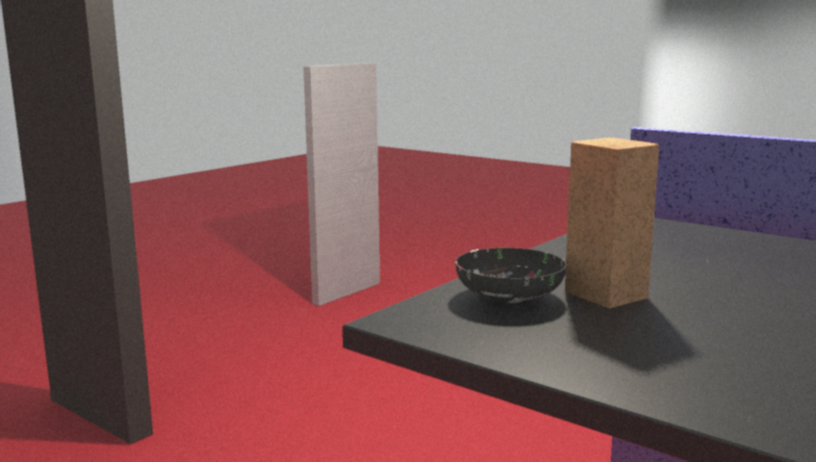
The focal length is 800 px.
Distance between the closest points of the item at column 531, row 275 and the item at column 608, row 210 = 0.006 metres
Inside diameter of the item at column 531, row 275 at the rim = 0.134 metres
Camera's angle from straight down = 76 deg
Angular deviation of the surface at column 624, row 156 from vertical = 0 deg
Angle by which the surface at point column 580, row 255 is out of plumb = 0 deg
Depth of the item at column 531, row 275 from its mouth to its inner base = 0.041 metres
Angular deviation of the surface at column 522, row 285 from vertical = 9 deg
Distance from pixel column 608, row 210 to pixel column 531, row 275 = 0.153 metres
